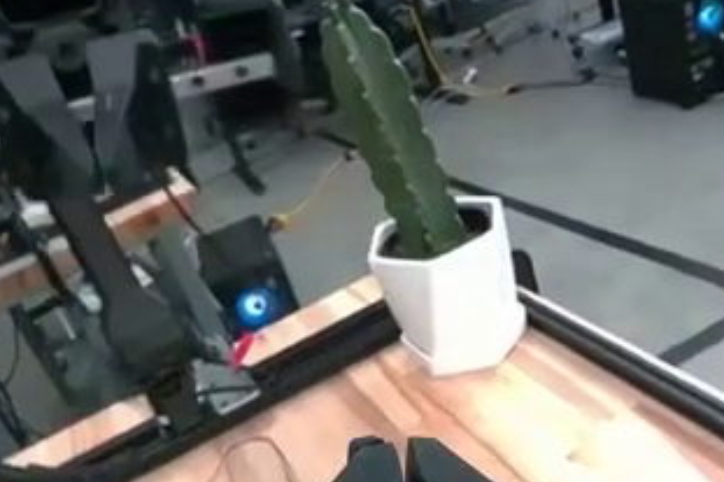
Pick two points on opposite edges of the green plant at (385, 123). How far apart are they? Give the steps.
Actual size ≈ 6.0 cm
Edge pixels: (354, 136), (417, 112)
Size in pixels = √((417 − 354)² + (136 − 112)²) = 67 px
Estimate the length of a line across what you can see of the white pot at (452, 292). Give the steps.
Actual size ≈ 12.7 cm
Edge pixels: (386, 300), (513, 273)
Size in pixels = √((513 − 386)² + (300 − 273)²) = 130 px
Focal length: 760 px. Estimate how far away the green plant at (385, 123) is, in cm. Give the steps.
Distance from the camera = focal length × actual size / size in pixels = 760 × 6.0 / 67 = 68.1 cm
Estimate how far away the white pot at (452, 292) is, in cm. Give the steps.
Distance from the camera = focal length × actual size / size in pixels = 760 × 12.7 / 130 = 74.2 cm
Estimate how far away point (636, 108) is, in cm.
355.4
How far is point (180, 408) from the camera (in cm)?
81.3
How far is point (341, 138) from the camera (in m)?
4.802
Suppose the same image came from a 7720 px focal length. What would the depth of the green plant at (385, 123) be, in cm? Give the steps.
Distance from the camera = focal length × actual size / size in pixels = 7720 × 6.0 / 67 = 691.3 cm
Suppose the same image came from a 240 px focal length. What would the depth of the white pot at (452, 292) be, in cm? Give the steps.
Distance from the camera = focal length × actual size / size in pixels = 240 × 12.7 / 130 = 23.4 cm
